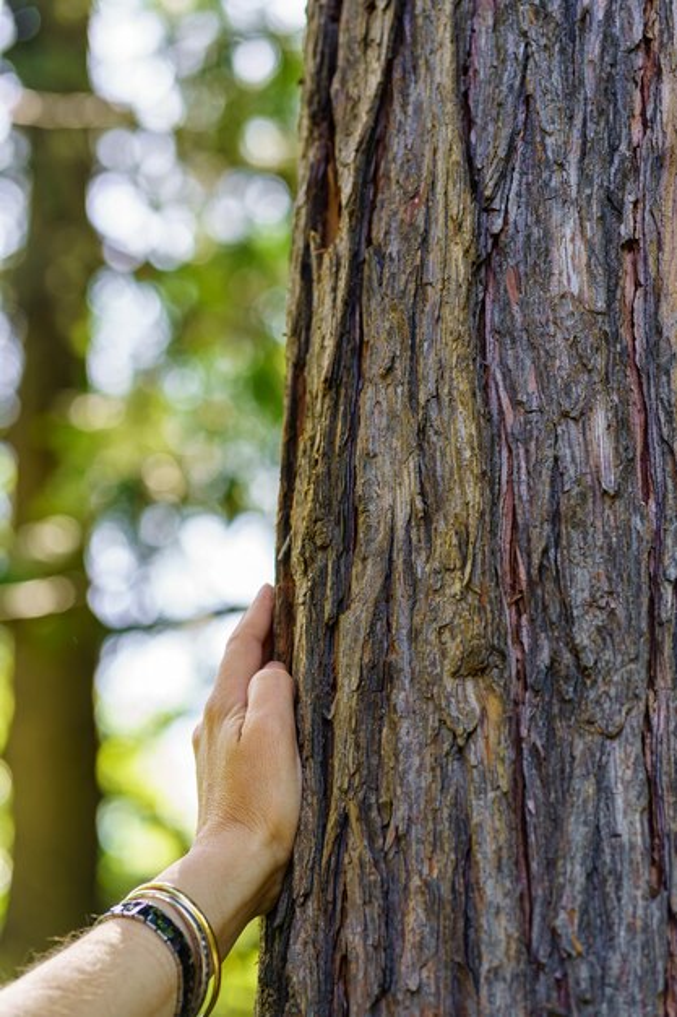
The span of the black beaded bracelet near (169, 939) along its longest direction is 6.1 cm.
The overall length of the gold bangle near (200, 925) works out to 6.1 cm.
